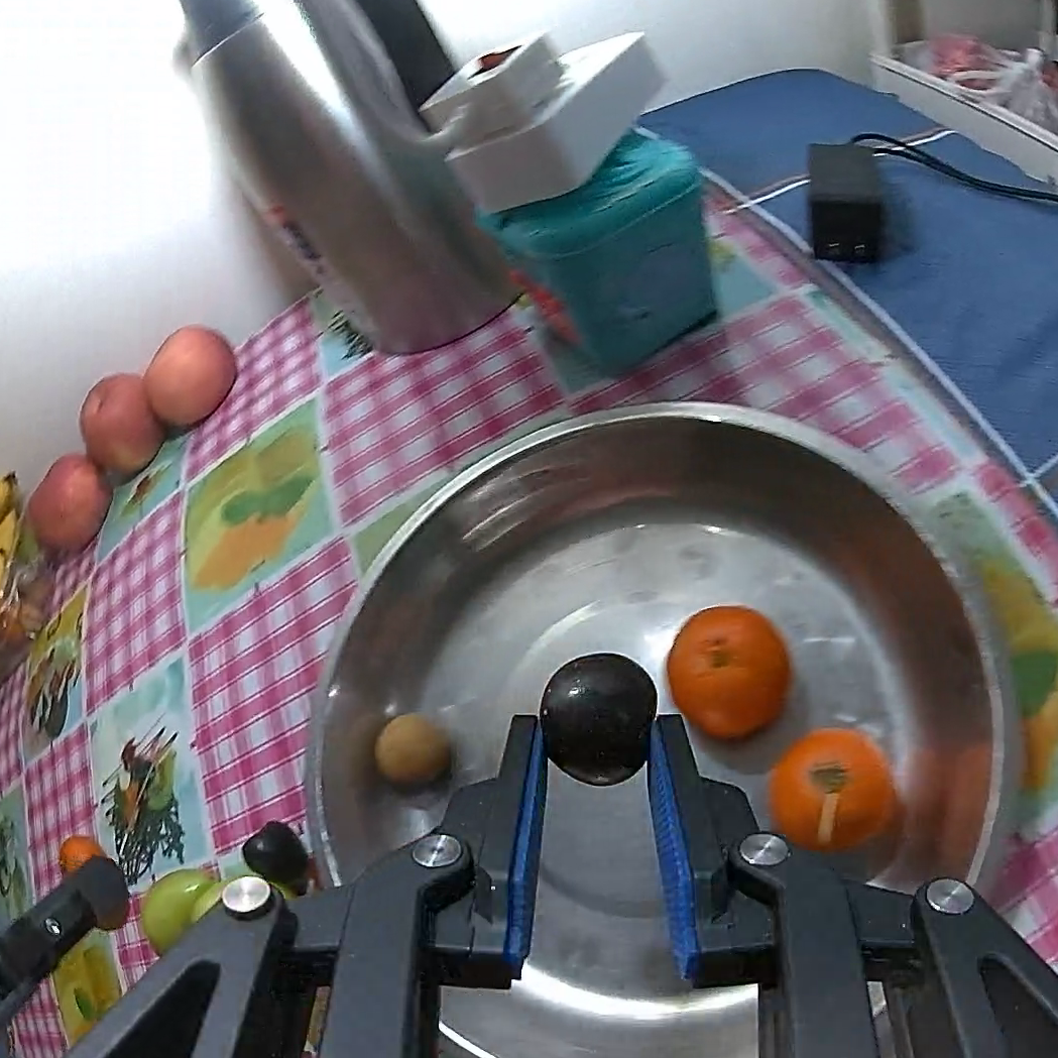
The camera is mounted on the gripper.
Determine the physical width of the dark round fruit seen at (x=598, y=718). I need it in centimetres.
~2.2 centimetres

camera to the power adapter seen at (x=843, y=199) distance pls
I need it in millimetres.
~229 millimetres

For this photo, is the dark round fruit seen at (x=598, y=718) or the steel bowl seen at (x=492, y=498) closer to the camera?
the dark round fruit

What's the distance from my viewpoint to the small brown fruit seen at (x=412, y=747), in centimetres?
~20.3 centimetres

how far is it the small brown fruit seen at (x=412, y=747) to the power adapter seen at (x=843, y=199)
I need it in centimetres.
~29.4 centimetres

